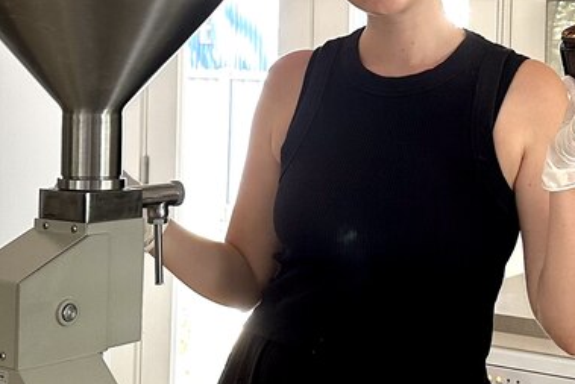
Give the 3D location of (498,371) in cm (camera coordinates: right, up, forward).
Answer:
(45, -38, 274)

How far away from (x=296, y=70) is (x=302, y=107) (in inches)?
3.3

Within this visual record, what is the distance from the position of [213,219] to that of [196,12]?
8.18 feet

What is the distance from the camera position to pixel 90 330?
136cm

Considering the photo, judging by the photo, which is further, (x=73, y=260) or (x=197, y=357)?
(x=197, y=357)

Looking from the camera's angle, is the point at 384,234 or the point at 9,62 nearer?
the point at 384,234

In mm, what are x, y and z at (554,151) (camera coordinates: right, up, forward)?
(322, 49, 1563)

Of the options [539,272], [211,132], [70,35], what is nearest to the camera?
[70,35]

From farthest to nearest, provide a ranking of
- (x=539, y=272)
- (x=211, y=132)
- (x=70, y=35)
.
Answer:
(x=211, y=132) > (x=539, y=272) > (x=70, y=35)

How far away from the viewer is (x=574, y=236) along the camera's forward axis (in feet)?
5.42

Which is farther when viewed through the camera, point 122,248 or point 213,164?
point 213,164

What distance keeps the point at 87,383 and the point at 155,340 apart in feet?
8.75

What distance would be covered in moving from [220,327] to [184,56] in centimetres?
83

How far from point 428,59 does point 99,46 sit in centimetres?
63

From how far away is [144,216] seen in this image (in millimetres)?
1468

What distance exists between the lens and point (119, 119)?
1419 mm

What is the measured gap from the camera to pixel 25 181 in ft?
13.9

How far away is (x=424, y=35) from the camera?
6.00ft

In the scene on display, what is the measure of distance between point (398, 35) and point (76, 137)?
2.02 ft

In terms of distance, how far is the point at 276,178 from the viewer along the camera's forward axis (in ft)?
6.42

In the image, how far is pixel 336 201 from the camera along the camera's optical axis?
1799 millimetres

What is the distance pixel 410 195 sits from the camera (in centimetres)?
176

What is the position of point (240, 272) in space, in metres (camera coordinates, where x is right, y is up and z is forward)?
(-0.07, -0.12, 1.95)
